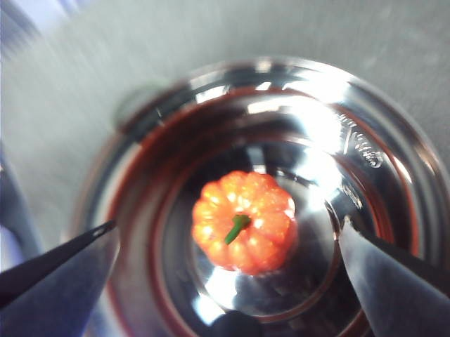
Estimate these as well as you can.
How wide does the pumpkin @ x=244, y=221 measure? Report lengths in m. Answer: approx. 0.075 m
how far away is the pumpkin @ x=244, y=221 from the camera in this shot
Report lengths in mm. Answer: approx. 215 mm
